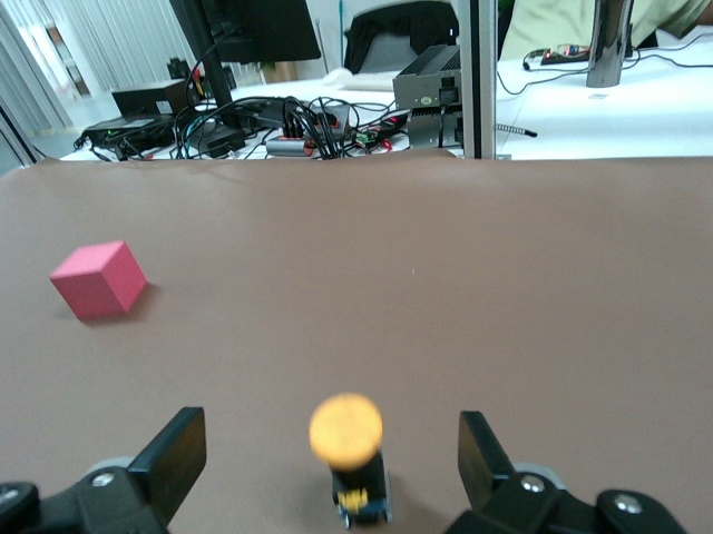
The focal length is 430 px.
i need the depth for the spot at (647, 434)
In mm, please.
262 mm, roughly.
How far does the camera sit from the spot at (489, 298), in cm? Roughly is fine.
It's roughly 39 cm from the lens.
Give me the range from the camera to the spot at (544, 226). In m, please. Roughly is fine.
0.47 m or so.
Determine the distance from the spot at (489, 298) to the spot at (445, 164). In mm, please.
Around 319 mm.
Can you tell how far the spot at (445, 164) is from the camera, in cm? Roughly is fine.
It's 65 cm away.
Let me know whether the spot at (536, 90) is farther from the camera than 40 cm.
Yes
